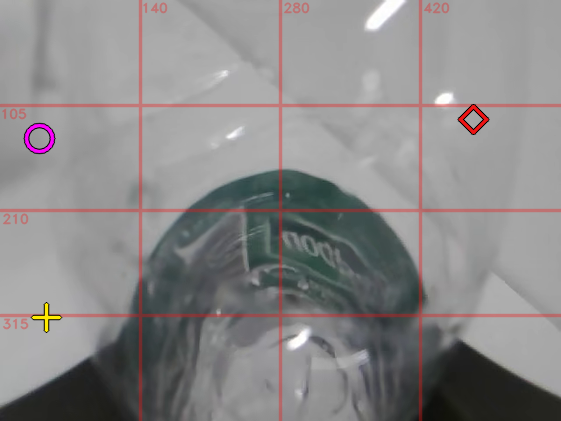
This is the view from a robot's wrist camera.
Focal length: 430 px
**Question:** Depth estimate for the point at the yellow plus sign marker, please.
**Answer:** approx. 293 mm

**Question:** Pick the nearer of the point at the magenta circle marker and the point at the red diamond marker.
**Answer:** the point at the magenta circle marker

